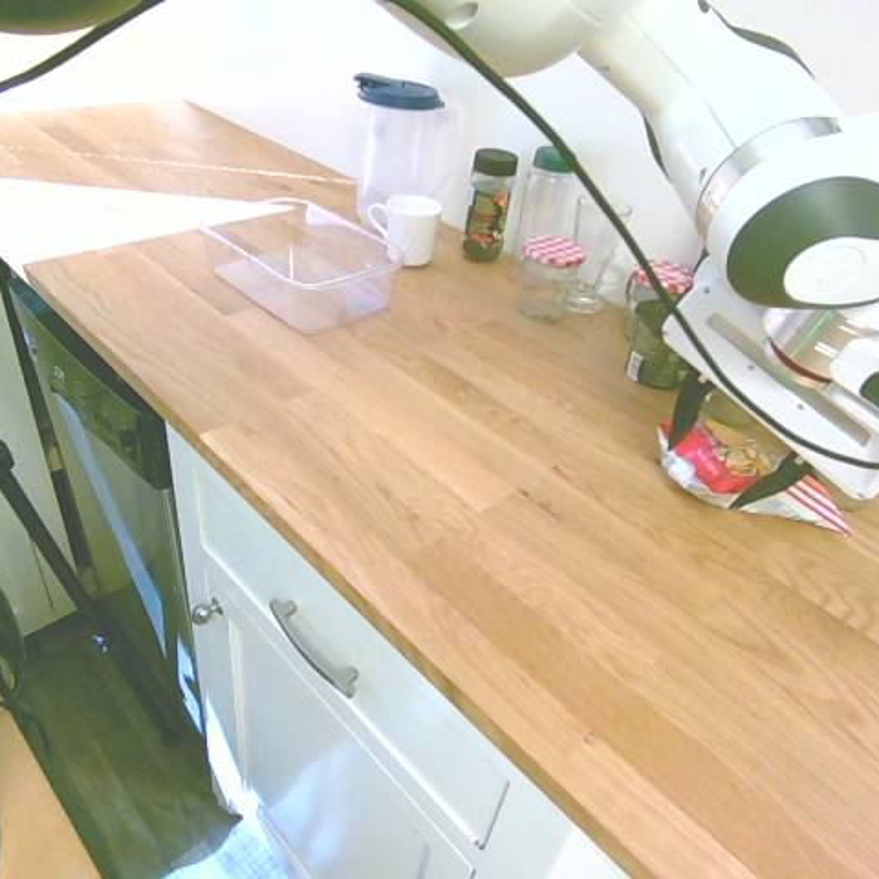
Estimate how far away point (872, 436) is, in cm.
48.2
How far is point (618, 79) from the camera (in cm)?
40.9
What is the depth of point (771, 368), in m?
0.52
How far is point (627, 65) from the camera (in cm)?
39.8
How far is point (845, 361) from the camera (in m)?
0.45
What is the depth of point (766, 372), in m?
0.52
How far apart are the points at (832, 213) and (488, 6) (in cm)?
21.0
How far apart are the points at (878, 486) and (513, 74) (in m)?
0.38
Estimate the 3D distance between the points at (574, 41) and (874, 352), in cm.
29.6
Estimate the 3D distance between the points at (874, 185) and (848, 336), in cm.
12.1
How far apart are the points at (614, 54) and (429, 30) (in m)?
0.16
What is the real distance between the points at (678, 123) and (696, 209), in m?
0.06
